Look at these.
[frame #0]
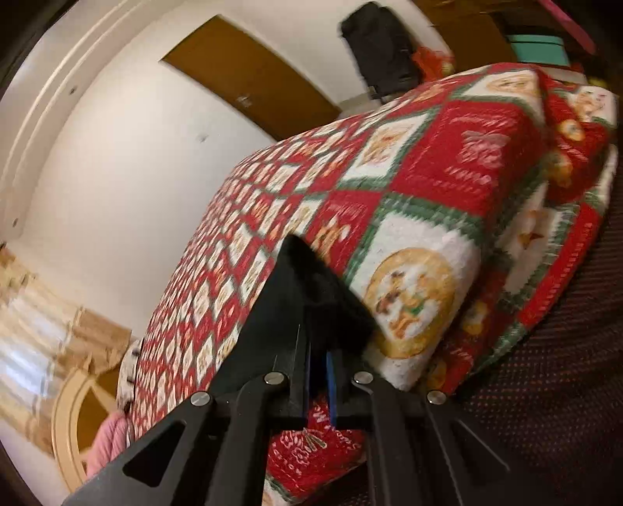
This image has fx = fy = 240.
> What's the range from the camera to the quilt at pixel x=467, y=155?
96mm.
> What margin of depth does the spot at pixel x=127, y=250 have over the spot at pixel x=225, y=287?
About 1327mm.
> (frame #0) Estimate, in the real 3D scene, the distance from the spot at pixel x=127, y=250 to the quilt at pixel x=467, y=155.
Just about 2574mm.
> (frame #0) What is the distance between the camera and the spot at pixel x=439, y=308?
I'd say 88mm.
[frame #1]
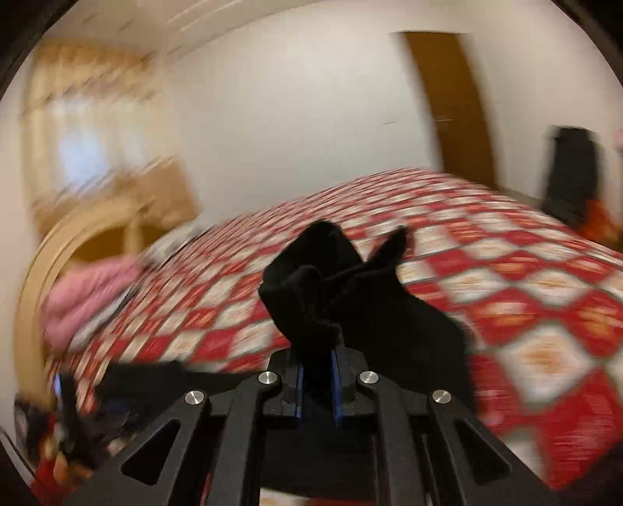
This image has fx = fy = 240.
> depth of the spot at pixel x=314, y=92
It's roughly 1812mm from the lens.
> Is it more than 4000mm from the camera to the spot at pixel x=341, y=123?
Nope
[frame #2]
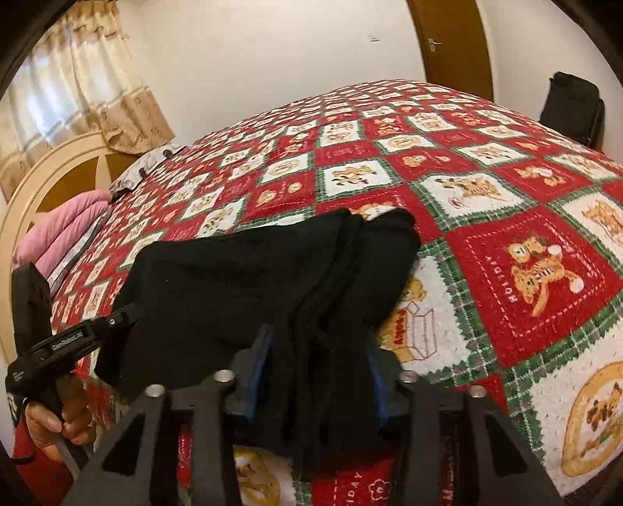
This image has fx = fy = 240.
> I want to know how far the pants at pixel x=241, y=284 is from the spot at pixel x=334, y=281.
About 62mm, straight-line.
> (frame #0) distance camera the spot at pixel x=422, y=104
About 159mm from the camera.
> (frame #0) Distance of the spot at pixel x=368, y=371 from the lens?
Approximately 82mm.
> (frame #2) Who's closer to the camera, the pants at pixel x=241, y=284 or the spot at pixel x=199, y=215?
the pants at pixel x=241, y=284
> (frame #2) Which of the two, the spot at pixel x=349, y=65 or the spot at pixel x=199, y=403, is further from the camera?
the spot at pixel x=349, y=65
